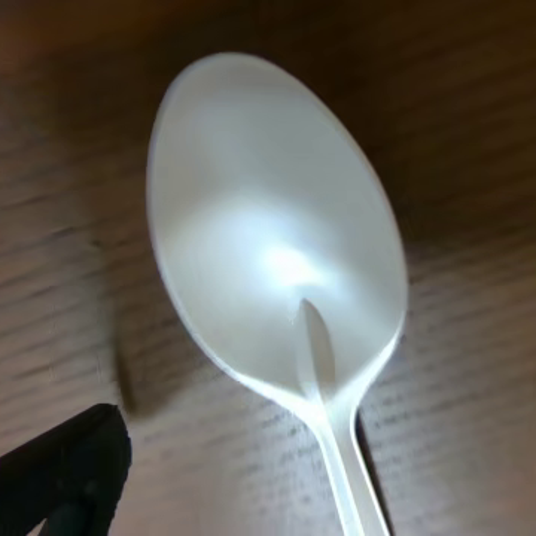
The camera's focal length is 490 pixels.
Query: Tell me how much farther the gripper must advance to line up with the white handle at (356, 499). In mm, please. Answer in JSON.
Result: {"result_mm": 7}
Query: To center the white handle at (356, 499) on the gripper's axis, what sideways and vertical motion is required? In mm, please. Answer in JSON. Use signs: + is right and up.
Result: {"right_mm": 6, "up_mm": -25}
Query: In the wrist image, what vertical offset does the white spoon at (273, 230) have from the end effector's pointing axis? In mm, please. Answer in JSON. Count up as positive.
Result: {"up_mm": 43}
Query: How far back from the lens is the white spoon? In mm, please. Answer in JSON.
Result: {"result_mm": 81}
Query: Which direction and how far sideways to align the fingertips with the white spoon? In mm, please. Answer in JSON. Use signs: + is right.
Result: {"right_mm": -9}
